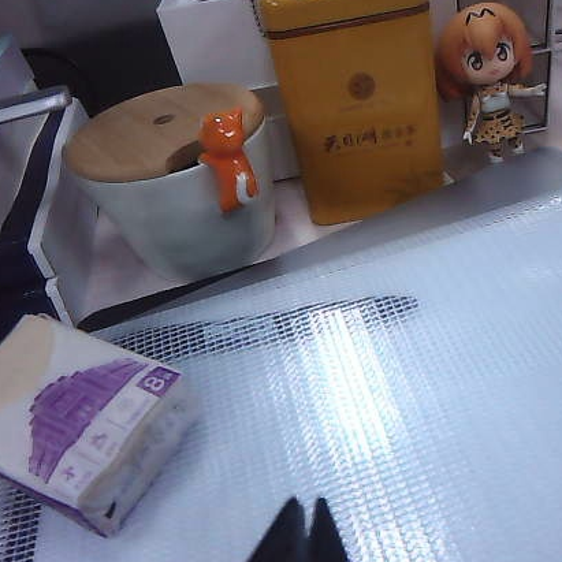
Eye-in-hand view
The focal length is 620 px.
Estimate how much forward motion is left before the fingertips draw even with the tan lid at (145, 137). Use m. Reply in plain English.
Along where the gripper points, the separation between its tips and the tan lid at (145, 137) is 0.249 metres.
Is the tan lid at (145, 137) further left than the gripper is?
Yes.
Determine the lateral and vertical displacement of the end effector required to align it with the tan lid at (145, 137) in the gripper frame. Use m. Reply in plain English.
The sideways and vertical offset from the gripper's axis to the tan lid at (145, 137) is 0.114 metres to the left and 0.032 metres down.
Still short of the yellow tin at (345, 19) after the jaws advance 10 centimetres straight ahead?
Yes.
